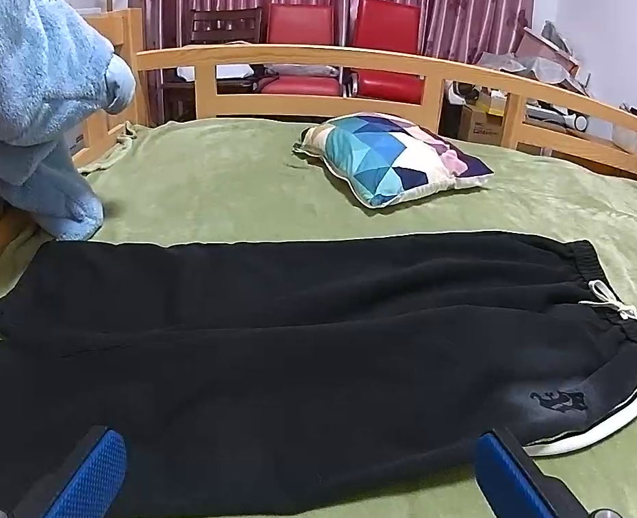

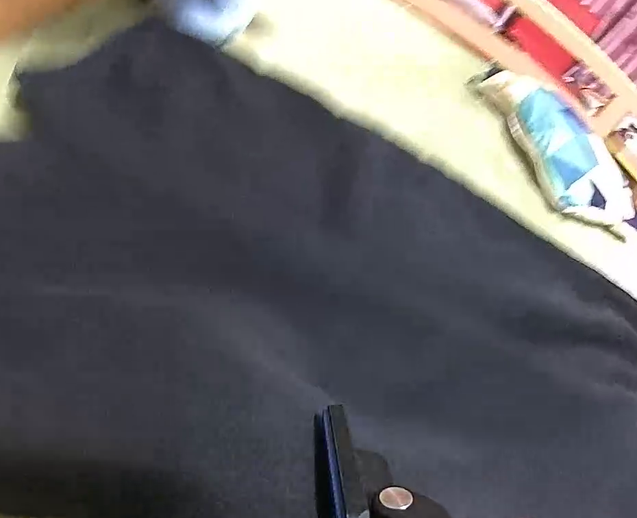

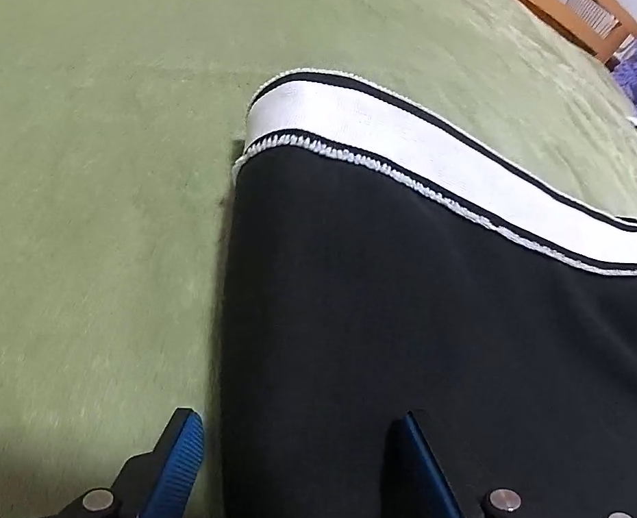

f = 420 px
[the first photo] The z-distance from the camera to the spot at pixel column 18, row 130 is 42.1 cm.
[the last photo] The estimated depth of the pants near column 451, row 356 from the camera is 13.2 cm.
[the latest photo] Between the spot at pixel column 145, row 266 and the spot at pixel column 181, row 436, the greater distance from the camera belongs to the spot at pixel column 145, row 266.
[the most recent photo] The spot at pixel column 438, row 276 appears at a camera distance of 14.4 cm.
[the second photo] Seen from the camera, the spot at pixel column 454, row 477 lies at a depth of 17.6 cm.
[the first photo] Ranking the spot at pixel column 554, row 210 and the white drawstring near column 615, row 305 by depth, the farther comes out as the spot at pixel column 554, row 210.
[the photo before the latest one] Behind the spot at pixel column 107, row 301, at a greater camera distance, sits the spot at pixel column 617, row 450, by 9.5 cm.
